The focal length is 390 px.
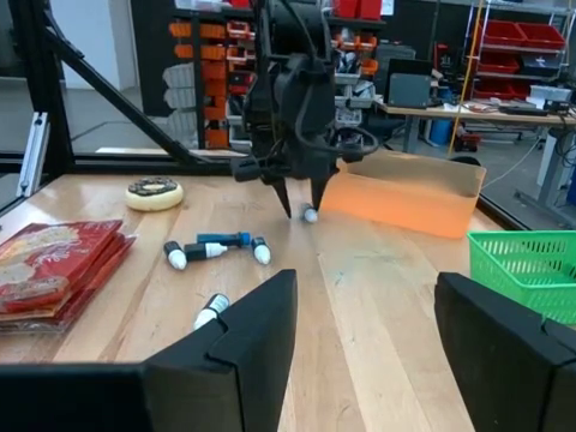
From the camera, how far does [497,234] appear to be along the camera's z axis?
422 mm

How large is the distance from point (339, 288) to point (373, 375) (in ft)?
0.400

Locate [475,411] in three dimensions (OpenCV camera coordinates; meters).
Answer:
(0.040, 0.042, 0.079)

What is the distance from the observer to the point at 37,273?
36.1 centimetres

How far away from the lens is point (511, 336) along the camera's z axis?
6.5 centimetres

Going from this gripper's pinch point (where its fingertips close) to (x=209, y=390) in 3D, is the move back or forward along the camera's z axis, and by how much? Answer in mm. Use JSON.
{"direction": "back", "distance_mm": 57}

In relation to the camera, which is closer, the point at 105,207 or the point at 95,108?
the point at 105,207

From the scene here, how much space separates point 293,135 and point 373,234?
193mm

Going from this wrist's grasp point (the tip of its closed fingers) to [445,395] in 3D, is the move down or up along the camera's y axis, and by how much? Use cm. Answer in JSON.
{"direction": "down", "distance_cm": 11.9}

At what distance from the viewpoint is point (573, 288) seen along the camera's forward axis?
0.329 m

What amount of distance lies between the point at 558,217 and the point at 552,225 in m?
0.130

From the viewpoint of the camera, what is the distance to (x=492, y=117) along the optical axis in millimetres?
2296

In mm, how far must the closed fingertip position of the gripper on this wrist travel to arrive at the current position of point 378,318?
286

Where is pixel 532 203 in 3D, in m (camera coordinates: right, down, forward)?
(1.977, -0.102, 2.954)

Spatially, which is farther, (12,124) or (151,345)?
(12,124)

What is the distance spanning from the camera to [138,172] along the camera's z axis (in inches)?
29.48

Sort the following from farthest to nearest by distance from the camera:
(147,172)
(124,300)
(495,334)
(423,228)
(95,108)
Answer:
(95,108) > (147,172) > (423,228) > (124,300) > (495,334)

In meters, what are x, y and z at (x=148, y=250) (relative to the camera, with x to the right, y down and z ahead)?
(-0.168, 0.042, 0.490)

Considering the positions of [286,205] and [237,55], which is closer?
[286,205]

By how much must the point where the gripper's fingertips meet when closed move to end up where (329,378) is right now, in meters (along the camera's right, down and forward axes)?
(0.012, 0.109, 0.197)

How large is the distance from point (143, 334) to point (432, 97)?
7.964 feet

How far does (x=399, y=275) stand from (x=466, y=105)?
95.24 inches

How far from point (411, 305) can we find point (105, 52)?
5.011 metres

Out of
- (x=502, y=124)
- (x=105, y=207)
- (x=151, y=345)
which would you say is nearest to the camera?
(x=151, y=345)

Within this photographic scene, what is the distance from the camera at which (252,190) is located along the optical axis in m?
0.692

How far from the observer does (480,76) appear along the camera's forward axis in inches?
170.70

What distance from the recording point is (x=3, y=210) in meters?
0.591
